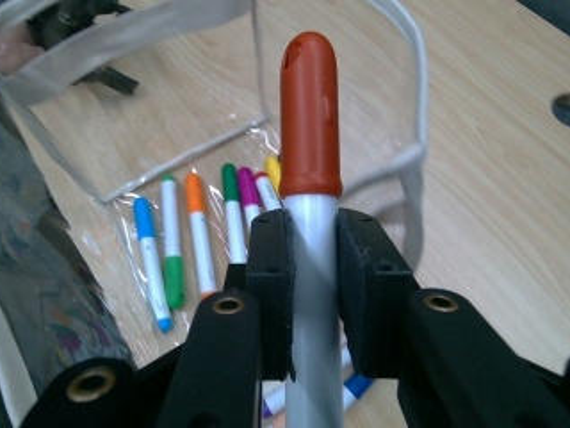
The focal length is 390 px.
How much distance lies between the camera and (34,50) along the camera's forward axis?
25.4cm

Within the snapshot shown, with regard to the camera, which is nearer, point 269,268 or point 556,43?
point 269,268

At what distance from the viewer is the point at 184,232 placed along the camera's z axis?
0.38 metres

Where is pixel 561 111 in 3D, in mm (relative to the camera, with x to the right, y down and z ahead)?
(306, -113, 430)

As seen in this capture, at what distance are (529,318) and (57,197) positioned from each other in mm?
468

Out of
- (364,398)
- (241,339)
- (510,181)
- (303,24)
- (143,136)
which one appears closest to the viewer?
(241,339)

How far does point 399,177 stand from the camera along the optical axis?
16.7cm

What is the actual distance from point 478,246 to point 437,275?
0.166ft

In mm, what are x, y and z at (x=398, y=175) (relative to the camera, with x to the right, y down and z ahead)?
(48, -16, 164)

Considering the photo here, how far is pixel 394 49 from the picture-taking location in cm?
47.4

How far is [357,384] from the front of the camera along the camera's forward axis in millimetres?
306

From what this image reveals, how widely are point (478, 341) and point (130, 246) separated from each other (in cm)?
36.0

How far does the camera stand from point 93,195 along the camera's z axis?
391mm

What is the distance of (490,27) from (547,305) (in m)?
0.34

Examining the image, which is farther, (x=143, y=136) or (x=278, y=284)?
(x=143, y=136)

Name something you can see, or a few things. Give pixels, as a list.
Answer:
- pouch [0,115]

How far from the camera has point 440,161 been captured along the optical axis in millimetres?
406

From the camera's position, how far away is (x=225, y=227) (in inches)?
14.98
